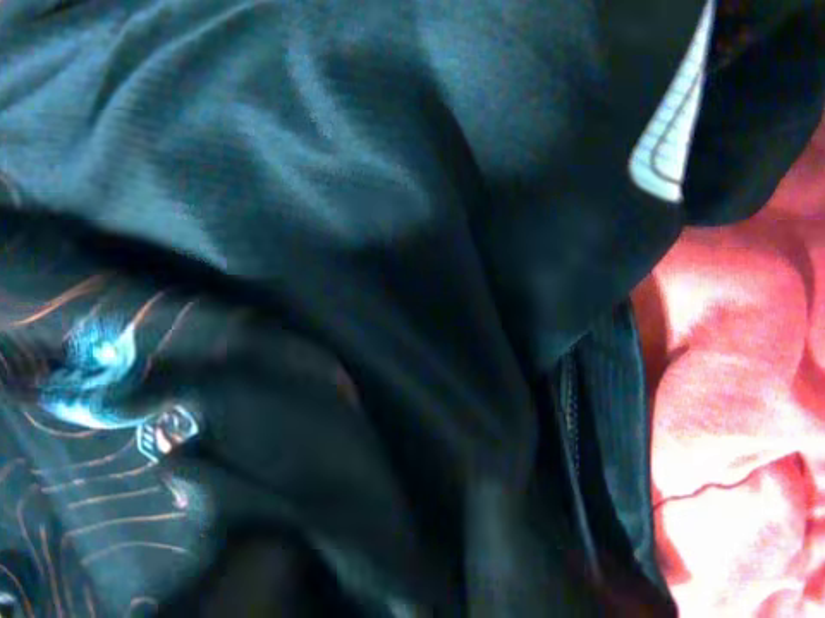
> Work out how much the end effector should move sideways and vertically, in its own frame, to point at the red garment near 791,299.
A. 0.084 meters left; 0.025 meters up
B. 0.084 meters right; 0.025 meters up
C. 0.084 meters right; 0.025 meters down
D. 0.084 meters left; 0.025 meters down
B.
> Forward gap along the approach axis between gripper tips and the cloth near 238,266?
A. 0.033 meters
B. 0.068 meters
B.
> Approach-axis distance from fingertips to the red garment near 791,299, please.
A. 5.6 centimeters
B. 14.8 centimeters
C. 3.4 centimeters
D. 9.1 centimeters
C.
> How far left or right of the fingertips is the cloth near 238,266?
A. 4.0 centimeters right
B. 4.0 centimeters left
B.
